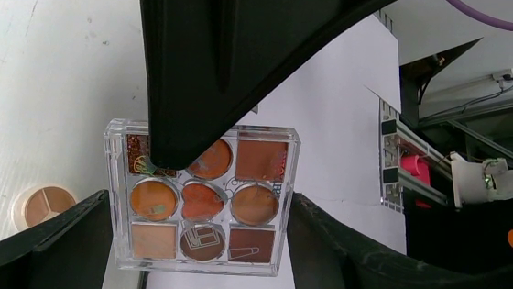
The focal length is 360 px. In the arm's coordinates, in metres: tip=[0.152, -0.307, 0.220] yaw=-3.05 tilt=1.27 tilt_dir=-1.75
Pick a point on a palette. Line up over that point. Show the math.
Palette: at (211, 216)
Where the gripper would land: (200, 199)
Error right in the picture ≈ 0.006 m
Error up in the picture ≈ -0.008 m
Picture right, in the arm's axes = (cos(yaw), sin(yaw)) = (cos(-3.05), sin(-3.05)) = (-0.996, -0.091)
Picture up, in the arm's axes = (-sin(yaw), cos(yaw)) = (0.091, -0.996)
Move = error right × picture right + error up × picture up = 0.006 × (-0.996, -0.091) + (-0.008) × (0.091, -0.996) = (-0.007, 0.007) m
New position = tip + move = (0.152, -0.307) + (-0.007, 0.007) = (0.145, -0.300) m
Distance to move = √((-0.007)² + 0.007²) = 0.010 m
Lined up already (within 0.02 m)? 0.010 < 0.02, so yes
